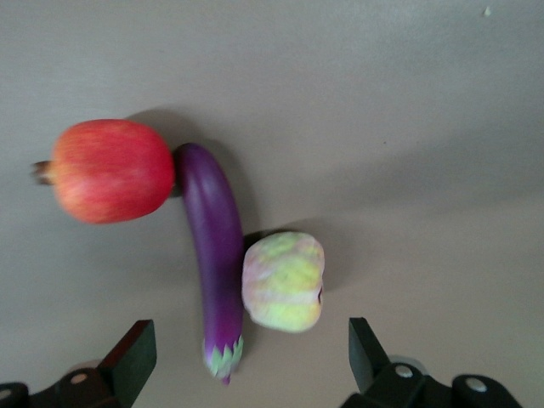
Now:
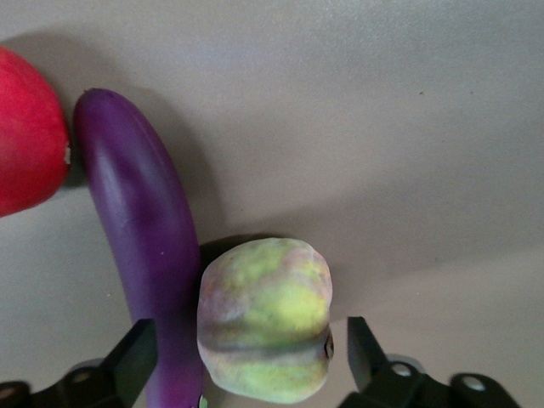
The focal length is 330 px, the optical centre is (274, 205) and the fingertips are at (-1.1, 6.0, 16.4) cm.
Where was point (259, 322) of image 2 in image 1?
[280, 280]
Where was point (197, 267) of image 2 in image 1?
[243, 248]
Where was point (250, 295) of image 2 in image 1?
[275, 264]
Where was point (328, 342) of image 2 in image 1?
[320, 294]
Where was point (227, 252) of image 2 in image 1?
[261, 239]
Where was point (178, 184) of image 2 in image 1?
[232, 200]
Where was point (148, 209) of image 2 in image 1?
[216, 214]
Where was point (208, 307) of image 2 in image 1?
[250, 271]
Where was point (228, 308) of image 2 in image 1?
[261, 272]
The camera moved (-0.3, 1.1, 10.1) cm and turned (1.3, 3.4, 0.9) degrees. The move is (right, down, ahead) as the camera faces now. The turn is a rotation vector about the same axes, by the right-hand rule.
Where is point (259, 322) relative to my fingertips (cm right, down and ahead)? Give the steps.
Match in image 1: (280, 280)
Lens distortion: small
Without the rotation = (280, 280) rotated by (-1.3, -3.4, -0.9) degrees = (262, 288)
Disparity in y = 288 - 322 = -34 px
Pixels from centre = 288 - 205 = 83 px
Depth = (focal length * move down - pixels from centre * move ahead) / disparity = (330 * 1.1 - 83 * 10.1) / (-34) = (363 - 838.3) / (-34) = -475.3 / (-34) = 14.0 cm
Right of the camera = (x - centre x) * depth / focal length = (259 - 274) * 14.0 / 330 = -0.6 cm
Down from the camera = (y - centre y) * depth / focal length = (322 - 205) * 14.0 / 330 = 5.0 cm
From the fingertips = (right, down, depth) - fingertips = (-0.6, 5.0, 14.0) - (-1.1, 6.0, 16.4) = (0.5, -1.0, -2.4) cm
Between the fingers? maybe
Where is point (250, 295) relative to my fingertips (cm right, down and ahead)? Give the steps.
Match in image 1: (275, 264)
Lens distortion: small
Without the rotation = (275, 264) rotated by (-1.3, -3.4, -0.9) degrees = (256, 272)
Disparity in y = 272 - 295 = -23 px
Pixels from centre = 272 - 205 = 67 px
Depth = (focal length * move down - pixels from centre * move ahead) / disparity = (330 * 1.1 - 67 * 10.1) / (-23) = (363 - 676.7) / (-23) = -313.7 / (-23) = 13.6 cm
Right of the camera = (x - centre x) * depth / focal length = (250 - 274) * 13.6 / 330 = -1.0 cm
Down from the camera = (y - centre y) * depth / focal length = (295 - 205) * 13.6 / 330 = 3.7 cm
From the fingertips = (right, down, depth) - fingertips = (-1.0, 3.7, 13.6) - (-1.1, 6.0, 16.4) = (0.1, -2.3, -2.8) cm
Between the fingers? no
